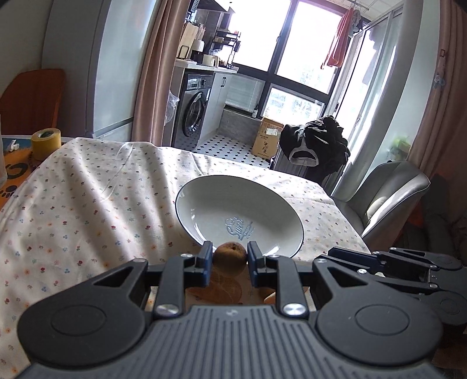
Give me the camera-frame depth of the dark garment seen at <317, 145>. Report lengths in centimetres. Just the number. 116.7
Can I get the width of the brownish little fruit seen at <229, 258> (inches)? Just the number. 0.8
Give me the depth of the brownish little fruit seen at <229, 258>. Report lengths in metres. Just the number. 0.128
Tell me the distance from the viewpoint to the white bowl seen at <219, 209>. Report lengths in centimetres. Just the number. 37.4
